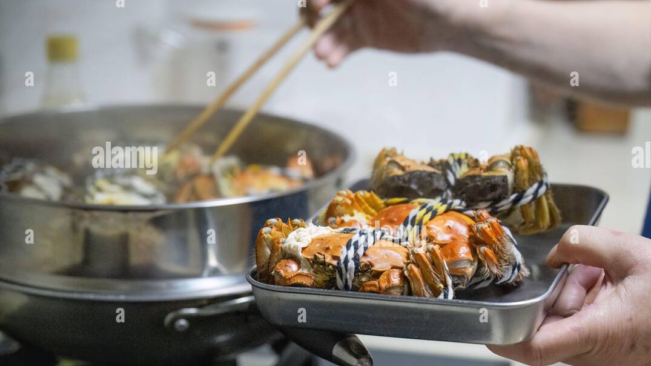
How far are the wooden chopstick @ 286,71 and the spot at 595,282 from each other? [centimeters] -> Approx. 32.7 centimeters
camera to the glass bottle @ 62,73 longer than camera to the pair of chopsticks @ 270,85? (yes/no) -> Yes
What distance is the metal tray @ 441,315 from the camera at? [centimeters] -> Approx. 68.1 centimeters
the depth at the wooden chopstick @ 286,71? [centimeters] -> Approx. 97.4 centimeters
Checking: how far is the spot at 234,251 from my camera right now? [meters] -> Approx. 0.862 meters
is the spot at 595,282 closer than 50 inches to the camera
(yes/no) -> Yes
